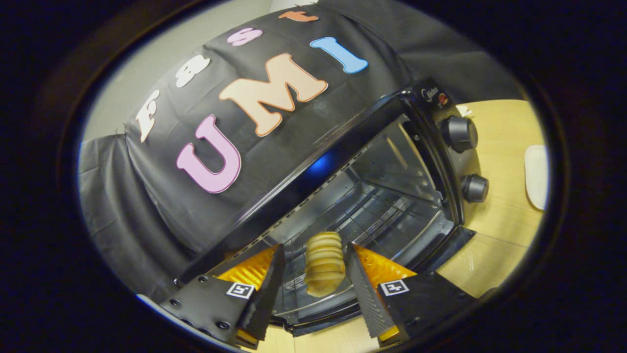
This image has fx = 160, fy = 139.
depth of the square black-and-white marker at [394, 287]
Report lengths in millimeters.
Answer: 63 millimeters
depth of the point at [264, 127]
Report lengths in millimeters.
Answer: 522 millimeters
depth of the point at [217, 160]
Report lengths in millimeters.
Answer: 511 millimeters
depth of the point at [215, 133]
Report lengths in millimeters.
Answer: 485 millimeters
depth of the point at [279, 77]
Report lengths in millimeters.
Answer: 483 millimeters
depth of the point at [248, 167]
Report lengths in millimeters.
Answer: 542 millimeters
